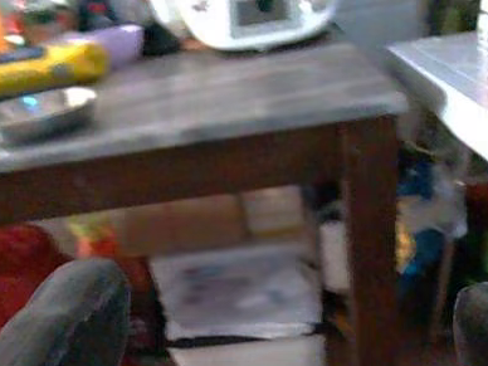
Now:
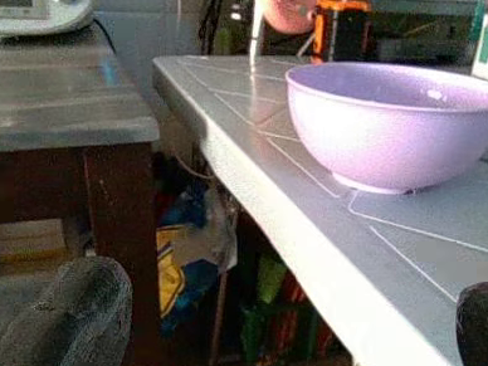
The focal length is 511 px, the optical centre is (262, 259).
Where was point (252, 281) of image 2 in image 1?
[476, 255]
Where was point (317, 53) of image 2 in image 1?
out of view
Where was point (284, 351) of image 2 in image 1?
out of view
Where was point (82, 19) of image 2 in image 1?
[327, 22]
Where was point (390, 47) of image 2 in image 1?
out of view
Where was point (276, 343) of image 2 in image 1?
out of view
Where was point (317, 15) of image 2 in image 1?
out of view
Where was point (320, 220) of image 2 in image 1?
out of view
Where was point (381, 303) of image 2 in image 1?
out of view
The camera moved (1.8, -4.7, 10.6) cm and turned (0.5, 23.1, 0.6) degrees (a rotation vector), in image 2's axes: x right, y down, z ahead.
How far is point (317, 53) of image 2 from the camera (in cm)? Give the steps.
Same point in image 1: out of view, so can't triangulate
Depth by eye ~ 71.5 cm
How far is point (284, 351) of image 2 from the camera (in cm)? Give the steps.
Same point in image 1: out of view, so can't triangulate
Depth by eye ~ 108.4 cm
